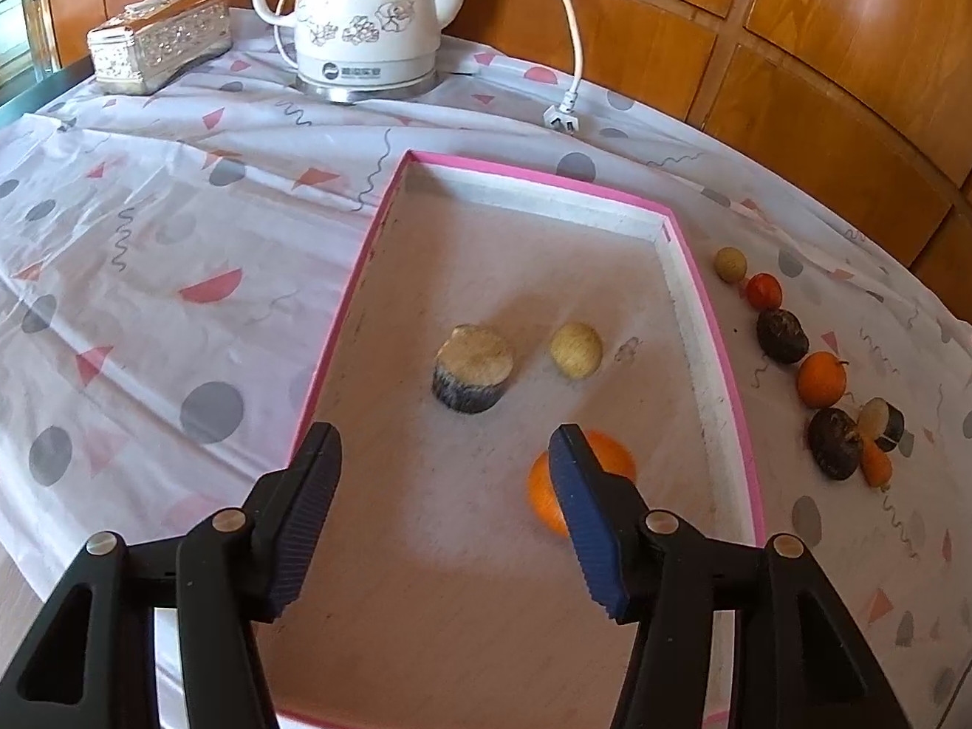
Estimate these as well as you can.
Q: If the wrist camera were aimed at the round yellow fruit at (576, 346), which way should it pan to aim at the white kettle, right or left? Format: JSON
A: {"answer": "left"}
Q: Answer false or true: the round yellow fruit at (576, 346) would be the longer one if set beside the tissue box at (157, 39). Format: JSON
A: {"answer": "false"}
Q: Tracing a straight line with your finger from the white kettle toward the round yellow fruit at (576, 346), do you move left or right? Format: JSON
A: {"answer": "right"}
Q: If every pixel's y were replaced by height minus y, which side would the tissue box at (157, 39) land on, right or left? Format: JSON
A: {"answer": "left"}
